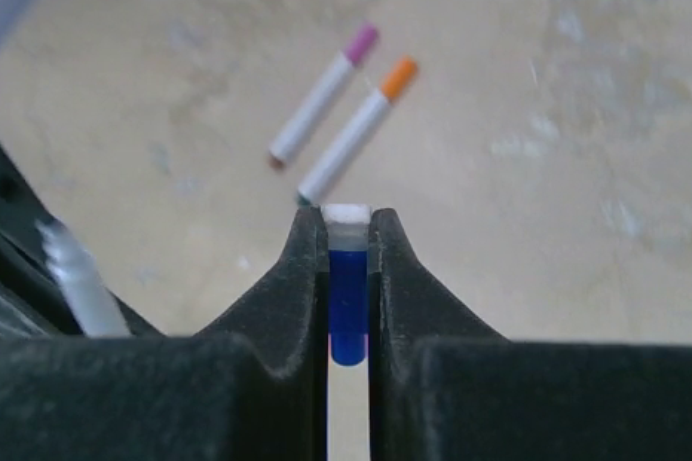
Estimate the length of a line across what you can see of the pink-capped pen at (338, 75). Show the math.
Physical size ≈ 12.4 cm
Edges: (272, 165), (374, 27)
Size in the image = √((374 - 272)² + (165 - 27)²) = 172 px
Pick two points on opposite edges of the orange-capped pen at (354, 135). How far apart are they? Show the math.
Physical size ≈ 11.9 cm
Edges: (306, 198), (414, 59)
Size in the image = √((414 - 306)² + (198 - 59)²) = 176 px
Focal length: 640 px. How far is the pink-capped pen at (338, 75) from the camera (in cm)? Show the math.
Distance = focal length · physical size / size in the image = 640 · 12.4 / 172 = 46.1 cm
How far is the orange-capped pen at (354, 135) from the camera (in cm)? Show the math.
Distance = focal length · physical size / size in the image = 640 · 11.9 / 176 = 43.3 cm
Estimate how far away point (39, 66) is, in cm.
61.5
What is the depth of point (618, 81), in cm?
38.4
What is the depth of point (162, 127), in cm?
51.8
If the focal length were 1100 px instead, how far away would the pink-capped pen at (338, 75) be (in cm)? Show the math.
Distance = focal length · physical size / size in the image = 1100 · 12.4 / 172 = 79.3 cm
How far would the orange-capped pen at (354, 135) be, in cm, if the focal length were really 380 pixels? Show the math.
Distance = focal length · physical size / size in the image = 380 · 11.9 / 176 = 25.7 cm
